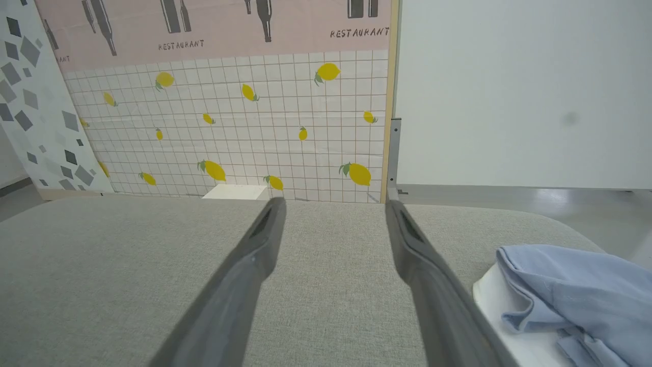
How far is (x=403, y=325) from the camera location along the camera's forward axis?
0.766 ft

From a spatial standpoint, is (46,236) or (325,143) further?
(325,143)

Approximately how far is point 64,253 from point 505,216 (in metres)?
0.68

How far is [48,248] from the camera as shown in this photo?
35.9 centimetres

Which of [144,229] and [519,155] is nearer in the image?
[144,229]

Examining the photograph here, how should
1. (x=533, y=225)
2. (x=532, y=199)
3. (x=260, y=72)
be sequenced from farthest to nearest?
(x=532, y=199), (x=260, y=72), (x=533, y=225)

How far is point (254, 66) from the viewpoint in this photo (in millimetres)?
838

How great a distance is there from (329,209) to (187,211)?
0.839ft

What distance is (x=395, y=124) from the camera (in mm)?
1001

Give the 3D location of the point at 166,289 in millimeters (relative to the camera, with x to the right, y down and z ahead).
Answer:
(-181, 122, 280)

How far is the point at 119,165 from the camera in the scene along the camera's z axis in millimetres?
1116

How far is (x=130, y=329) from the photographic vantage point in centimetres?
23.8

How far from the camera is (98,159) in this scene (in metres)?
1.12

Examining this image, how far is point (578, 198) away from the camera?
3.379ft

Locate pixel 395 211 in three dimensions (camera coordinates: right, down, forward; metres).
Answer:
(0.028, 0.012, 0.102)

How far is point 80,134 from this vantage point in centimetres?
106.8

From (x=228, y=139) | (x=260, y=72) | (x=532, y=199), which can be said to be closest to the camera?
(x=260, y=72)

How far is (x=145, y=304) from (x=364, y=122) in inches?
29.88

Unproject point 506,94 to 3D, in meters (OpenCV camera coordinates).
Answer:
(0.659, -0.321, 0.913)

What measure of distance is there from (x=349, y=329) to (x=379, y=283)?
2.57 inches

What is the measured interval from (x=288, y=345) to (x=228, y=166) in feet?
2.97

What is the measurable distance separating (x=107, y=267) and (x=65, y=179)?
139.3cm

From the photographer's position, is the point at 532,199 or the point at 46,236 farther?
the point at 532,199
